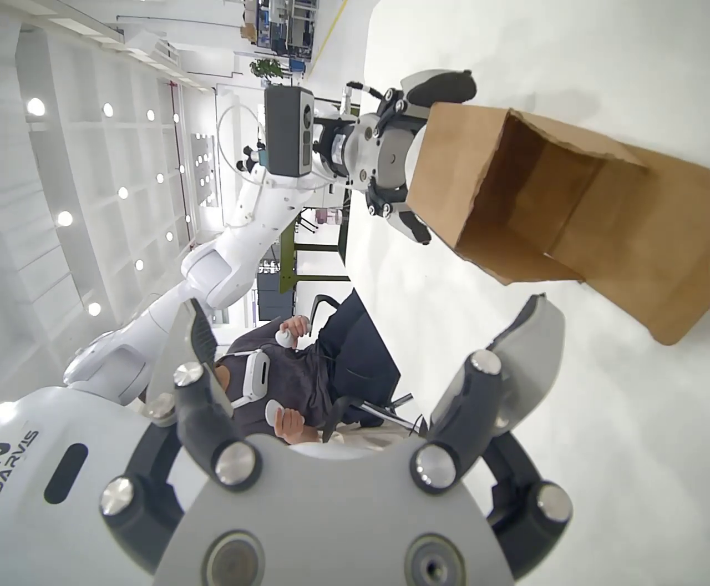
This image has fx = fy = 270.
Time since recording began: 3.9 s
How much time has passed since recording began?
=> 3.9 seconds have passed since recording began.
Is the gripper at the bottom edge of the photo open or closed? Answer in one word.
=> Open
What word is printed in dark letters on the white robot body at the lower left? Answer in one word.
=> JARVIS
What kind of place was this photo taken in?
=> It was taken in a large, bright indoor workspace with white walls and rows of ceiling lights.
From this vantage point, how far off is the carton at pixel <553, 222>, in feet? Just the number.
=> 0.6
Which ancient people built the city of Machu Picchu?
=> The Inca
